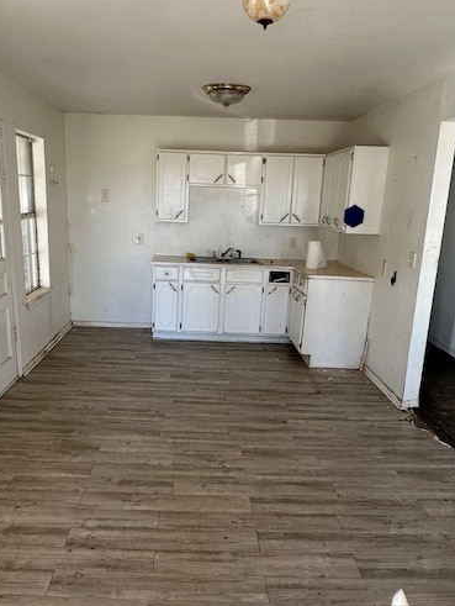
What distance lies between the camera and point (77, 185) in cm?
584

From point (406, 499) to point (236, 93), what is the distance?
286cm

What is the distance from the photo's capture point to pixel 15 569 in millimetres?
2021

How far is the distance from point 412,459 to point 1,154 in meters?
3.77

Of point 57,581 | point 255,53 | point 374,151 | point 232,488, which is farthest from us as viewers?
point 374,151

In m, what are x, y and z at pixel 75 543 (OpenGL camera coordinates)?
(-0.73, -1.16, -2.22)

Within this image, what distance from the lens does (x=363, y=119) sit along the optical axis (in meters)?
5.50

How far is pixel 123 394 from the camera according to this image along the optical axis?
4.04m

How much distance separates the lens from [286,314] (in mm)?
5684

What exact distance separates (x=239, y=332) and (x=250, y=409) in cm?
181

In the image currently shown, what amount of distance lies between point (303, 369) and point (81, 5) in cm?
359

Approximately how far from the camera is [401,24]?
8.97 feet

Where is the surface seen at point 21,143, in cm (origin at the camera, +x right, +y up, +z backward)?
(-202, 154, -472)

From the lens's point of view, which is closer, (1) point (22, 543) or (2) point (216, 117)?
(1) point (22, 543)

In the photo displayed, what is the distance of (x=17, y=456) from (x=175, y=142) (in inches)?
163

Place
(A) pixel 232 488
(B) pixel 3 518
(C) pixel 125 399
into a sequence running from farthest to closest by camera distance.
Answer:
1. (C) pixel 125 399
2. (A) pixel 232 488
3. (B) pixel 3 518

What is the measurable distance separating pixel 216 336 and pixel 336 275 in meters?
1.61

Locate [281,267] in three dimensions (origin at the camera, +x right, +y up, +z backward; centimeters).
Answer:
(59, 38, -560)

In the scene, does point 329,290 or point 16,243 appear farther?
point 329,290

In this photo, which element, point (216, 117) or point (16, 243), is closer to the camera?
point (16, 243)

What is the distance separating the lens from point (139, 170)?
5.87m

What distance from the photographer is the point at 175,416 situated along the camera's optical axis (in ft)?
12.1

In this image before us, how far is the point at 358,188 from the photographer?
4.78 metres
